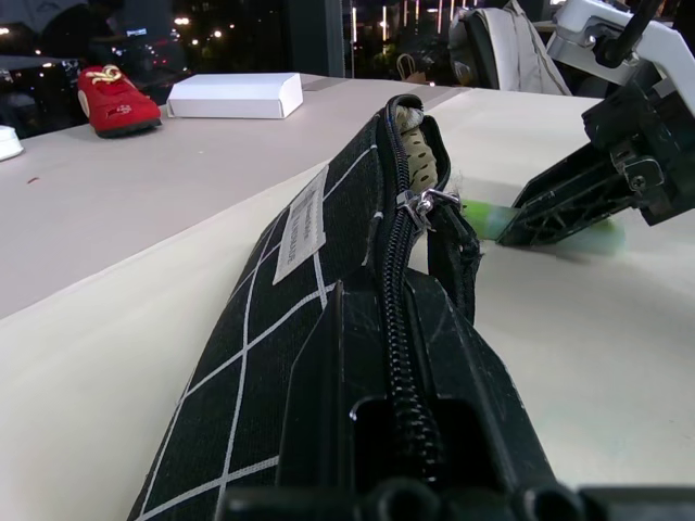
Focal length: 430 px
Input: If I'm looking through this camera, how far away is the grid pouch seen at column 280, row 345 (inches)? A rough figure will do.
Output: 5 in
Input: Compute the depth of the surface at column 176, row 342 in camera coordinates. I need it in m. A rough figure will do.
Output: 0.20 m
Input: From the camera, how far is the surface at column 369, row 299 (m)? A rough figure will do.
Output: 0.08 m
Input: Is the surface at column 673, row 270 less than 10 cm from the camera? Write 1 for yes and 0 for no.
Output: 0
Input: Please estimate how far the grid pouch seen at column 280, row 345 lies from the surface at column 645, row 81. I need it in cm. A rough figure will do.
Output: 18 cm
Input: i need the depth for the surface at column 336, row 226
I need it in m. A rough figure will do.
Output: 0.14 m
